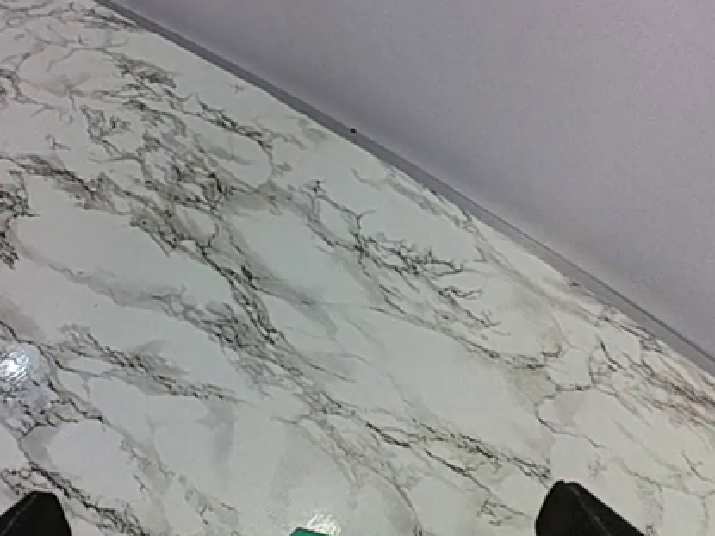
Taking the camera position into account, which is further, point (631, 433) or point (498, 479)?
point (631, 433)

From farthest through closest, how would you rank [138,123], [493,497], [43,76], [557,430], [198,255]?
1. [43,76]
2. [138,123]
3. [198,255]
4. [557,430]
5. [493,497]

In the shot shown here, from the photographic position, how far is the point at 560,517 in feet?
0.311

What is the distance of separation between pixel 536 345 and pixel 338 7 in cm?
35.0

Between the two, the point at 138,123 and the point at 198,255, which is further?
the point at 138,123

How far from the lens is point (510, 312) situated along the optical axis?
0.449 meters

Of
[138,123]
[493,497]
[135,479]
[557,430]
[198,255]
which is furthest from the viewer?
[138,123]

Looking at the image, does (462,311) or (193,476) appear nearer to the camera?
(193,476)

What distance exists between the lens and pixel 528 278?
1.566ft

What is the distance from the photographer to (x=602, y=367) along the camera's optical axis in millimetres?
427

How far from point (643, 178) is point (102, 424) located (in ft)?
1.404

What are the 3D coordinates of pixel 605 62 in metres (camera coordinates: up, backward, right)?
(0.150, -0.403, 0.189)

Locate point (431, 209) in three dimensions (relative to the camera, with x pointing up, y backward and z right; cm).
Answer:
(5.1, -51.5, 6.5)

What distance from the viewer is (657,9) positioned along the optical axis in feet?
1.171

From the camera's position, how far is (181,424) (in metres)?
0.340

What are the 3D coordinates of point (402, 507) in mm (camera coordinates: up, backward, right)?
(-140, -330, 28)

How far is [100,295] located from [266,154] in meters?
0.211

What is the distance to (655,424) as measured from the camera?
39.7cm

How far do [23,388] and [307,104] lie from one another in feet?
1.324

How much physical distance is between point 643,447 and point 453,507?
155 mm

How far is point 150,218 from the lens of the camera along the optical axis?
1.473 ft

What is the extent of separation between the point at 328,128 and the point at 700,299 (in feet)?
1.275

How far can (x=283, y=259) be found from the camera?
1.463 feet
